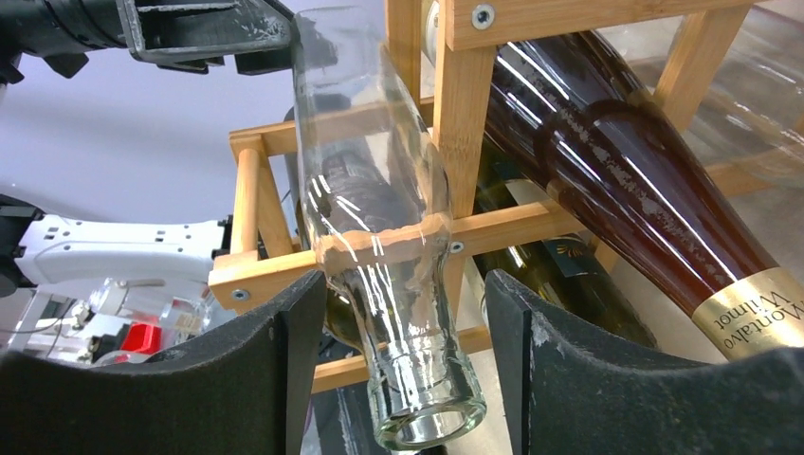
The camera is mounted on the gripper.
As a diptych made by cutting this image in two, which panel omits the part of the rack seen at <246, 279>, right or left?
Right.
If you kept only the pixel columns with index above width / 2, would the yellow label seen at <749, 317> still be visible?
Yes.
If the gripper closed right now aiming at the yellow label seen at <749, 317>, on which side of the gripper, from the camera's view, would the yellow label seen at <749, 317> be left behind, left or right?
Right.
